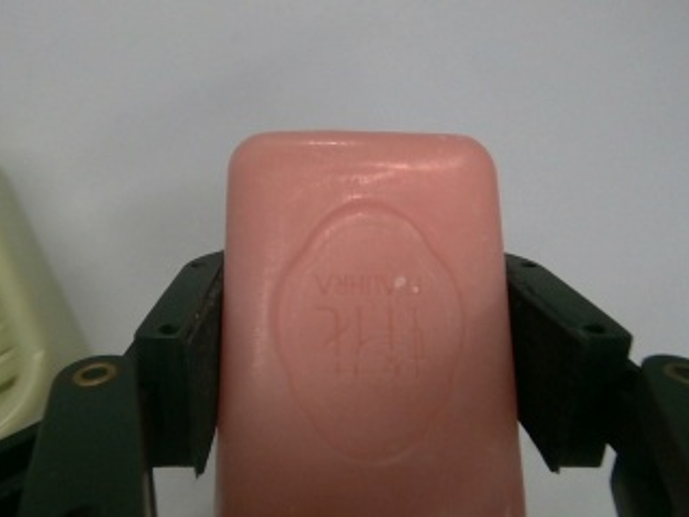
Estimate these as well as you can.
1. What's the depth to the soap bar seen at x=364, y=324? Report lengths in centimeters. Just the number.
7.4
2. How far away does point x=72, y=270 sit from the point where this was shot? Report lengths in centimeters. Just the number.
16.4
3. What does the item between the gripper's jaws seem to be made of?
It seems to be made of soap.
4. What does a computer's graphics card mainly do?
It mainly produces the images that are shown on the screen.
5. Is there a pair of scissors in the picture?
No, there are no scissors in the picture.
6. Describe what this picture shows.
A dark gripper holds a pink bar of soap with an embossed oval design above a plain pale surface, with part of a pale yellow-green plastic item at the left edge.
